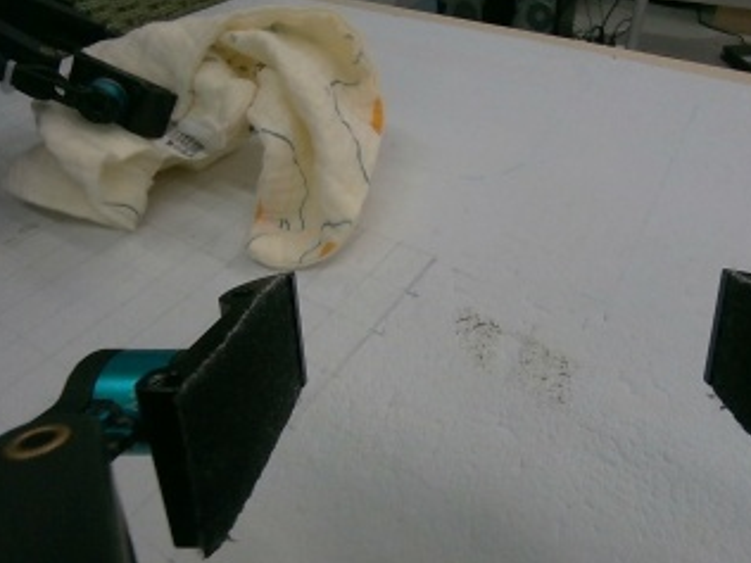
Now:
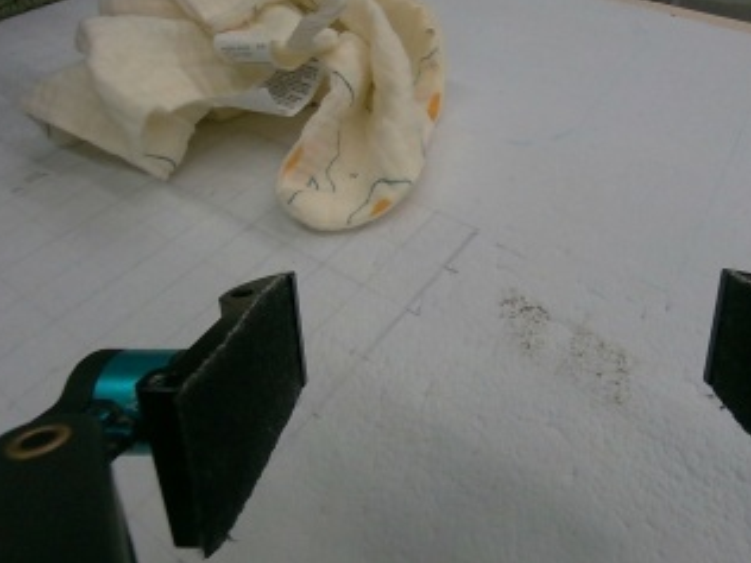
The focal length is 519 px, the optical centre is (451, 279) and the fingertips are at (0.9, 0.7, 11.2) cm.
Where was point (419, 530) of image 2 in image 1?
[384, 521]
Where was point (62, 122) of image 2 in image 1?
[34, 196]
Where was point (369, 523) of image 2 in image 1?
[340, 518]
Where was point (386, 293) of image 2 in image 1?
[353, 317]
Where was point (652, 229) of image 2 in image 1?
[592, 249]
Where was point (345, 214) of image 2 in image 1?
[296, 255]
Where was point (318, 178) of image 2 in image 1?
[290, 218]
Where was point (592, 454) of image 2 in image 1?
[538, 448]
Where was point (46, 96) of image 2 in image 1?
[17, 175]
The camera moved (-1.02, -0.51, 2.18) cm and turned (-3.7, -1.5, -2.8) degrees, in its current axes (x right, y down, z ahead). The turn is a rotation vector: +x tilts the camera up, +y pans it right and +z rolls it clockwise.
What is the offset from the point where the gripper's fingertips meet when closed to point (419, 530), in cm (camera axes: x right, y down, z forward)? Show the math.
In image 1: (384, 521)
Lens distortion: small
Corrected for the turn = (384, 521) rotated by (3.7, 1.5, 2.8) degrees = (389, 478)
Parallax in y = 478 - 530 = -52 px
Pixels from centre = 478 - 279 = 199 px
Depth = (focal length · move down - pixels from centre · move ahead) / parallax = (519 · (-0.51) - 199 · 2.18) / (-52) = (-264.69 - 433.82) / (-52) = -698.51 / (-52) = 13.4 cm
Right of the camera = (x - centre x) · depth / focal length = (419 - 451) · 13.4 / 519 = -0.8 cm
Down from the camera = (y - centre y) · depth / focal length = (530 - 279) · 13.4 / 519 = 6.5 cm
From the fingertips = (right, down, depth) - fingertips = (-0.8, 6.5, 13.4) - (0.9, 0.7, 11.2) = (-1.7, 5.8, 2.2) cm
Between the fingers? no
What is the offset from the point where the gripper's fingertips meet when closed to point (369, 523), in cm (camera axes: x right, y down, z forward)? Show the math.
In image 1: (340, 518)
Lens distortion: small
Corrected for the turn = (340, 518) rotated by (3.7, 1.5, 2.8) degrees = (347, 472)
Parallax in y = 472 - 523 = -51 px
Pixels from centre = 472 - 279 = 193 px
Depth = (focal length · move down - pixels from centre · move ahead) / parallax = (519 · (-0.51) - 193 · 2.18) / (-51) = (-264.69 - 420.74) / (-51) = -685.43 / (-51) = 13.4 cm
Right of the camera = (x - centre x) · depth / focal length = (369 - 451) · 13.4 / 519 = -2.1 cm
Down from the camera = (y - centre y) · depth / focal length = (523 - 279) · 13.4 / 519 = 6.3 cm
From the fingertips = (right, down, depth) - fingertips = (-2.1, 6.3, 13.4) - (0.9, 0.7, 11.2) = (-3.0, 5.6, 2.2) cm
Between the fingers? no
